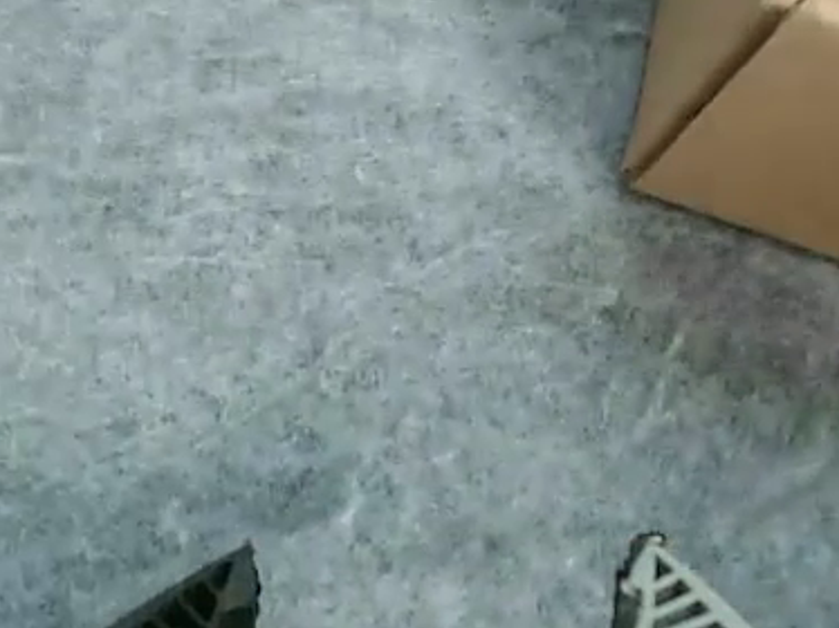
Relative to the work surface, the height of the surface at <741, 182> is 15mm.
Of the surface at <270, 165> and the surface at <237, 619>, the surface at <270, 165> is lower.
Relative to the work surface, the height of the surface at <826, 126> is 35mm.
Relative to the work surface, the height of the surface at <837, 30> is 53mm.
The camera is 163mm above the work surface.
